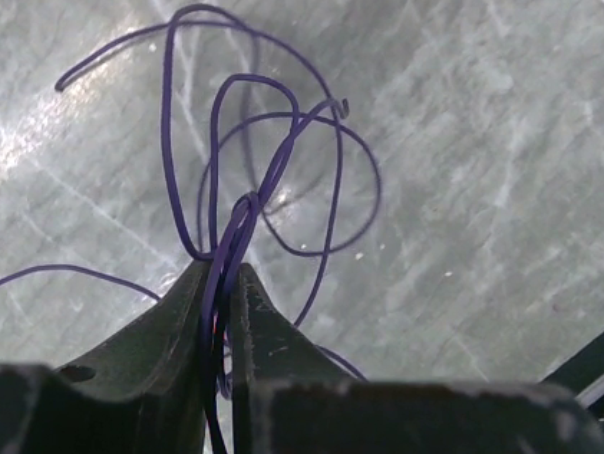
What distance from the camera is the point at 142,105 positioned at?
8.71 inches

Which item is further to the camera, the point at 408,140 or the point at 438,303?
the point at 438,303

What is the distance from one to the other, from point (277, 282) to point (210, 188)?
0.053 m

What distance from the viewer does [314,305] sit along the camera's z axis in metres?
0.261

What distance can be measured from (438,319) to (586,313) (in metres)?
0.076

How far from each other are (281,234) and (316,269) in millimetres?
23

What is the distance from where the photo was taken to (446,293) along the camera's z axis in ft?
0.892

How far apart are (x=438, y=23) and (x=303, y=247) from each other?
0.360 ft

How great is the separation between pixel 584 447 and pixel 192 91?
0.691ft

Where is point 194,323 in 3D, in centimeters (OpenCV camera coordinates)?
(-2.1, 1.9, 10.7)

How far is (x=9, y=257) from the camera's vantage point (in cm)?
22.8

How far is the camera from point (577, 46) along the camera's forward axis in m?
0.249

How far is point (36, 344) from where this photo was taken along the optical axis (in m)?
0.241

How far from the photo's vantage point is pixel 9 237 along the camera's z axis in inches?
8.88

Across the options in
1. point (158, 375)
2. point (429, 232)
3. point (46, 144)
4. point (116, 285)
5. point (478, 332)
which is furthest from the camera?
point (478, 332)

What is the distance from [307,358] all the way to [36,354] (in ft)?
0.659

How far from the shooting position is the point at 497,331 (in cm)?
28.3

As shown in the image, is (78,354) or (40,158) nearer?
(40,158)

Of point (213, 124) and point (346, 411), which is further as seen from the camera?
point (213, 124)

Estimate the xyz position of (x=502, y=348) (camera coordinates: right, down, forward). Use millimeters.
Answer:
(97, 59, 286)

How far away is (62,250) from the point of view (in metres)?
0.231

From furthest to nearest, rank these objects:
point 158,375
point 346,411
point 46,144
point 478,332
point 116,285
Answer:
point 478,332, point 116,285, point 46,144, point 158,375, point 346,411

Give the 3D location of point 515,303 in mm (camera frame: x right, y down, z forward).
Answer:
(102, 37, 281)
